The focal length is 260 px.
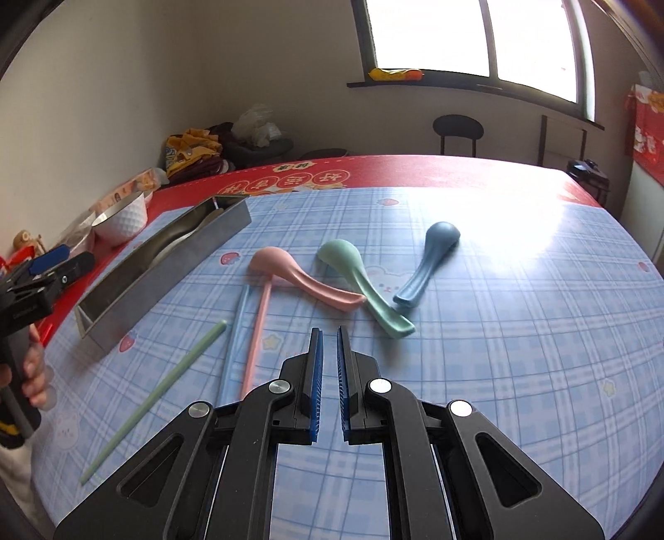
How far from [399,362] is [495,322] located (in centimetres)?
8.6

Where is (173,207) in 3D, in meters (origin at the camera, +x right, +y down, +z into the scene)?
(-0.357, -0.159, 0.506)

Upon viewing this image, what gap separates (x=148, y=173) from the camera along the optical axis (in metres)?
0.681

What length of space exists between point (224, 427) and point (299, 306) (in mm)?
154

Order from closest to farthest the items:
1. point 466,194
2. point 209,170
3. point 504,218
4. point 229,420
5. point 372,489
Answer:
point 229,420
point 372,489
point 504,218
point 466,194
point 209,170

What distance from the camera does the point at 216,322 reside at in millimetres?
216

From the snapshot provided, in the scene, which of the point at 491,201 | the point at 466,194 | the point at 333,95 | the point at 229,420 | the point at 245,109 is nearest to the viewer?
the point at 229,420

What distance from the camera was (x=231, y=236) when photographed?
33.2cm

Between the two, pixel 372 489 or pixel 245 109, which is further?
pixel 245 109

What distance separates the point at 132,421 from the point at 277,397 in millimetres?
177

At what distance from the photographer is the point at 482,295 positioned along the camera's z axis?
0.628 ft

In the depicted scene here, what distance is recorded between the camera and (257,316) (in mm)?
209

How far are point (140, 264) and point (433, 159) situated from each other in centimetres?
57.8

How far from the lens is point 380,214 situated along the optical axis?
12.53 inches

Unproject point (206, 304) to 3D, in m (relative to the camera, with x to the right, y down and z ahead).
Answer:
(-0.121, 0.029, 0.236)

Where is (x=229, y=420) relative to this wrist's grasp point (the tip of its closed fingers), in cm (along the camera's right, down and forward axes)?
(-3.3, 1.0, -6.0)

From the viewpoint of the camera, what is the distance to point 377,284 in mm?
223

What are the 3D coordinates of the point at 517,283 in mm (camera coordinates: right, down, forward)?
(178, 7, 192)

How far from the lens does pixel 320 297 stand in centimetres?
21.5

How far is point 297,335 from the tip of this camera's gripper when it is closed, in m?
0.069

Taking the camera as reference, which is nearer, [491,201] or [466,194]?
[491,201]

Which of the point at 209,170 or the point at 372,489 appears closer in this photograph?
the point at 372,489

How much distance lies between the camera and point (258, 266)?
25.2 cm

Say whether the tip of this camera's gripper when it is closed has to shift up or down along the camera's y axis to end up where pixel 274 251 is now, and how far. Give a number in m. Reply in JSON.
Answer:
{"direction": "up", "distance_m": 0.061}

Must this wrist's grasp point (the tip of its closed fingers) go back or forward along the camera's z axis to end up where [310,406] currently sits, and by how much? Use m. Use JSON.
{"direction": "back", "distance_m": 0.056}

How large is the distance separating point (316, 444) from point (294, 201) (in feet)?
1.120

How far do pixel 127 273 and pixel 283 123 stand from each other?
1168mm
